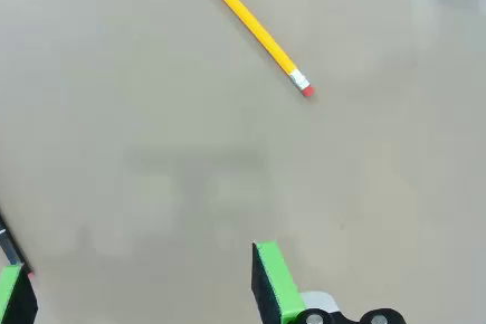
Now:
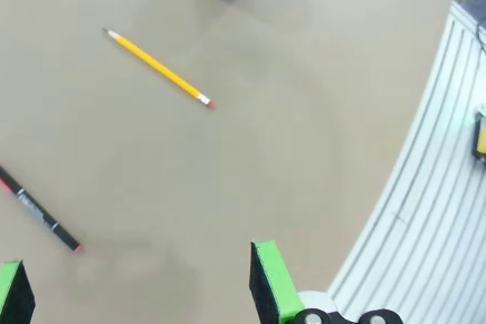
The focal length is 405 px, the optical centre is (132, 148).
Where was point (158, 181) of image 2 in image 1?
[182, 205]
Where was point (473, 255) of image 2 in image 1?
out of view
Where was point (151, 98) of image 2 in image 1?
[209, 58]
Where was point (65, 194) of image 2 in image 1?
[30, 186]
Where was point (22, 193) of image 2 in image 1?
out of view
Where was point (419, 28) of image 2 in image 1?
out of view
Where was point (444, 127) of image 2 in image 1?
out of view
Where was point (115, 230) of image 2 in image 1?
[92, 265]
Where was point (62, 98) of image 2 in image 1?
[63, 28]
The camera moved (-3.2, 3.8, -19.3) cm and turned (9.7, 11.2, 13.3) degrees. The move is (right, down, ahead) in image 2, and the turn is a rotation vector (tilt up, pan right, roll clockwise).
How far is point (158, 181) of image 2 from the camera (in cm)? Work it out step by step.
Match in image 1: (182, 205)
Lens distortion: small
Without the rotation = (182, 205) rotated by (-9.7, -11.2, -13.3) degrees = (124, 272)
Parallax in y = 272 - 181 = 91 px
Pixels from centre = 272 - 148 = 124 px
Depth = (focal length × move down - pixels from centre × move ahead) / parallax = (405 × 3.8 - 124 × (-19.3)) / 91 = (1539 - (-2393.2)) / 91 = 3932.2 / 91 = 43.2 cm
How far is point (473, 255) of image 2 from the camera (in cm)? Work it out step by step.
Match in image 1: out of view, so can't triangulate
Estimated depth ≈ 52.8 cm
